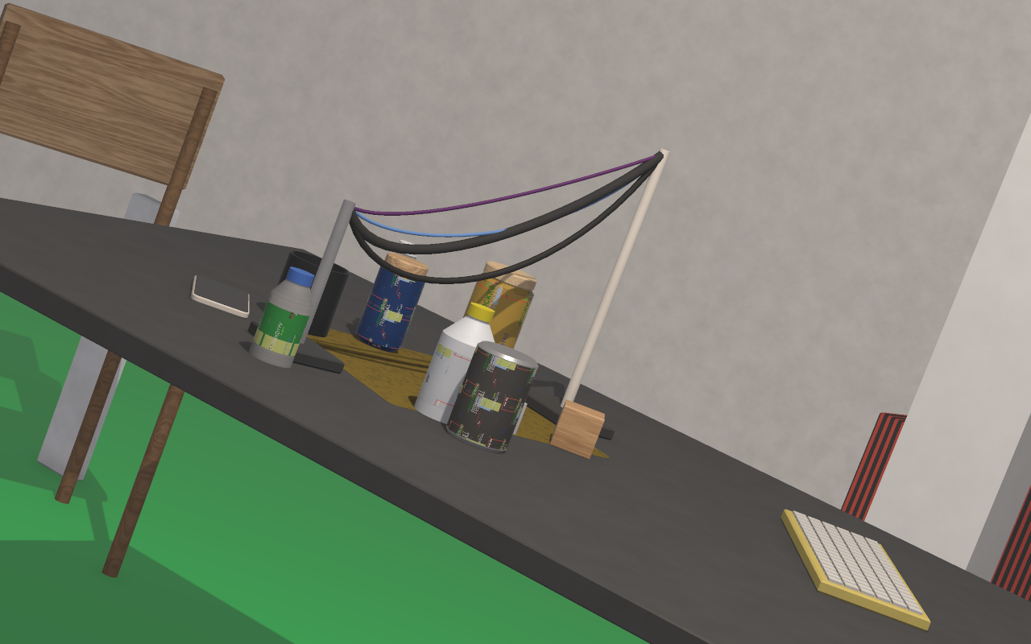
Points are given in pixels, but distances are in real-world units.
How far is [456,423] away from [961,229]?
3.78m

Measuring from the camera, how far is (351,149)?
6985mm

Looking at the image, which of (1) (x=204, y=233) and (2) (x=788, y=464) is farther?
(2) (x=788, y=464)

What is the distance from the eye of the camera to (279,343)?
2863 mm

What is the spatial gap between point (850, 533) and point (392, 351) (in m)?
0.63

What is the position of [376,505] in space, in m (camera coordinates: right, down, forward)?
(-0.309, 0.409, 5.610)

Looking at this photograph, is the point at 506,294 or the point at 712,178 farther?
the point at 712,178

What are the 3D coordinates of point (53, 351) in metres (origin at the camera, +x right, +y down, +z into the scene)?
(-1.083, 0.069, 5.915)

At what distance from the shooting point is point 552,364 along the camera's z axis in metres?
6.79

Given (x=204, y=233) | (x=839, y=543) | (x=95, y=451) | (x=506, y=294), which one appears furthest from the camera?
(x=95, y=451)

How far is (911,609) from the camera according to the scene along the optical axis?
2777 millimetres

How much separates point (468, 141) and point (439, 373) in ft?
13.13

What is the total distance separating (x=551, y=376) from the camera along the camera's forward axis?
3.54 meters

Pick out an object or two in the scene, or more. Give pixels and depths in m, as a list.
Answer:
- bottle (284, 319): 2.858 m
- phone (220, 296): 3.122 m

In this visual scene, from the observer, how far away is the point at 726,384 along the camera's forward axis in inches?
260.85

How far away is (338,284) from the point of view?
3.14m

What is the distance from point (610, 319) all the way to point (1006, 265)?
259.2 cm

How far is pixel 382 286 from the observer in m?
3.22
